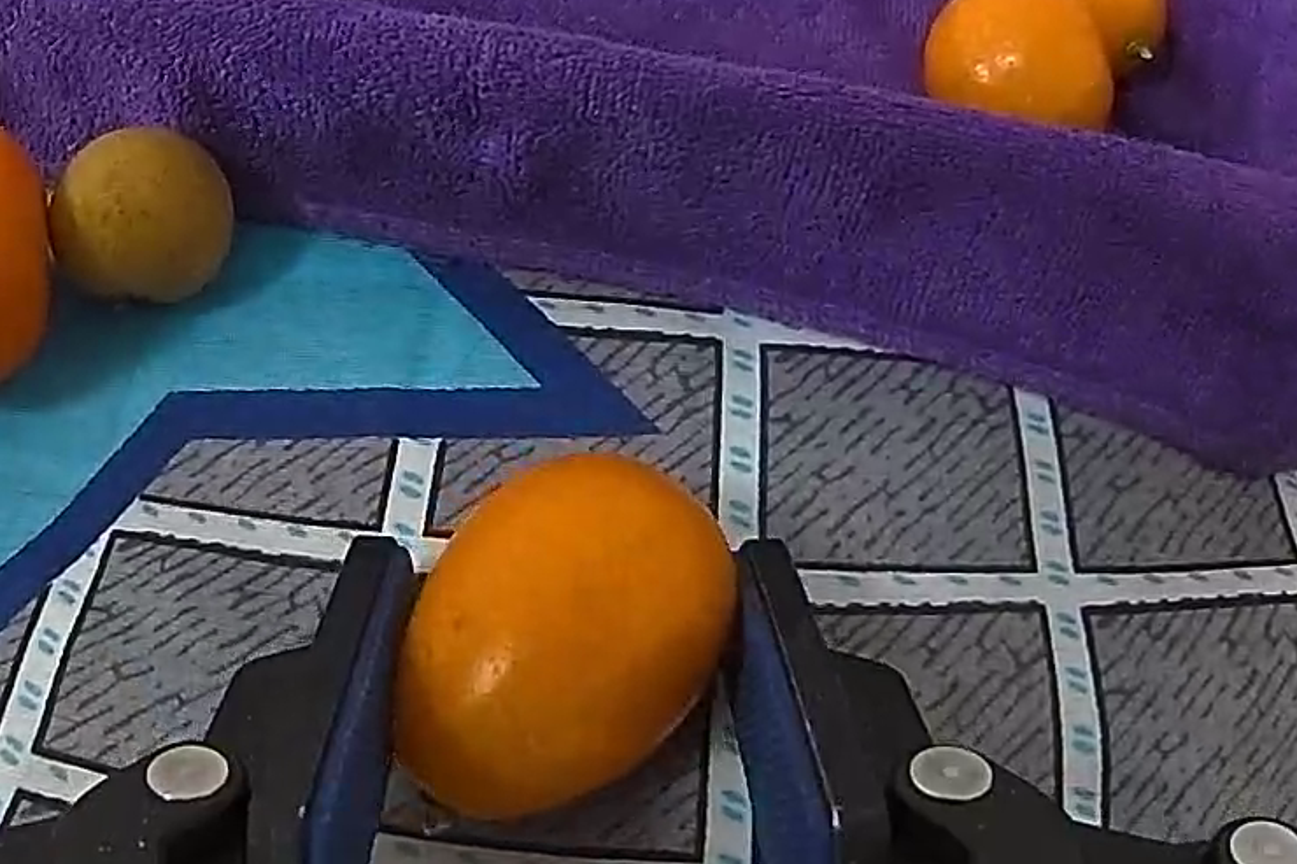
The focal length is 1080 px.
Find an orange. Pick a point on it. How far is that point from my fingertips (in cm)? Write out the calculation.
Where the fingertips would meet: pixel (577, 592), depth ≈ 12.9 cm
Orange: pixel (570, 623), depth ≈ 9.9 cm
Ahead = object depth - fingertip depth = 9.9 - 12.9 = -3.0 cm
Right of the fingertips ≈ -0.1 cm
Down from the fingertips ≈ -0.5 cm
Distance = sqrt(ahead^2 + right^2 + down^2) = sqrt((-3.0)^2 + (-0.1)^2 + (-0.5)^2) = 3.0 cm
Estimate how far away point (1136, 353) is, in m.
0.135
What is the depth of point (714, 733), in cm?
11.5
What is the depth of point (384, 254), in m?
0.162
